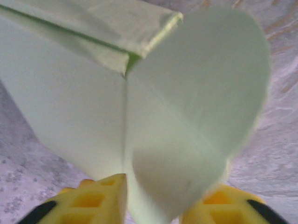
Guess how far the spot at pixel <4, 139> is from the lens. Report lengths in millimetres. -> 410 mm
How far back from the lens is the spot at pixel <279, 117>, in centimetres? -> 10.7 cm
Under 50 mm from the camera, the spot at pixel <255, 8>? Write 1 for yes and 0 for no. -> 0
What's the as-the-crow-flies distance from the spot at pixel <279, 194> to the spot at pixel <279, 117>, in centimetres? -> 9.4 cm
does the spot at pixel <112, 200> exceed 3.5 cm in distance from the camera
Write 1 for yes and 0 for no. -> 1
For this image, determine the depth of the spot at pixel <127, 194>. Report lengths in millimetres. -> 91 mm
